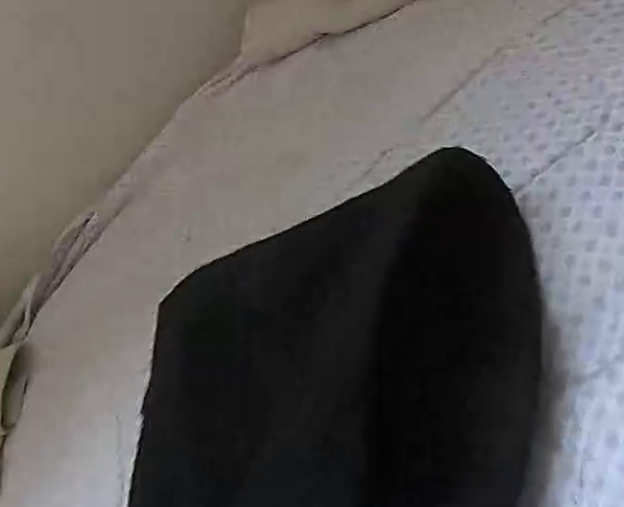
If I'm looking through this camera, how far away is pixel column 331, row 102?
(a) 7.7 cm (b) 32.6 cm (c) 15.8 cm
b
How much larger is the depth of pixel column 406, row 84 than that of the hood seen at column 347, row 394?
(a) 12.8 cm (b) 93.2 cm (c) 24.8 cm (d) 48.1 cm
a
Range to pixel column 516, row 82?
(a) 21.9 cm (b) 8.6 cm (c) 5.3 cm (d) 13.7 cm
a
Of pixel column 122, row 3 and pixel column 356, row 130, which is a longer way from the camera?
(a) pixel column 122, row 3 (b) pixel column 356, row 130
a
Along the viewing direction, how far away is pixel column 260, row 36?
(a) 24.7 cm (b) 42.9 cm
b
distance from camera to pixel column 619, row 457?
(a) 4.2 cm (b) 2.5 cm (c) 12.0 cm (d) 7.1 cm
c
